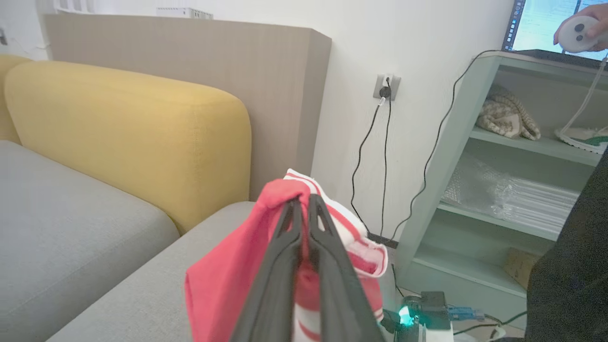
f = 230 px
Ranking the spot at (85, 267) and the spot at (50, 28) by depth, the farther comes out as the spot at (50, 28).
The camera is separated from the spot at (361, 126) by 1012 millimetres.
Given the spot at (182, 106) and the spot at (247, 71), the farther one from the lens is the spot at (247, 71).
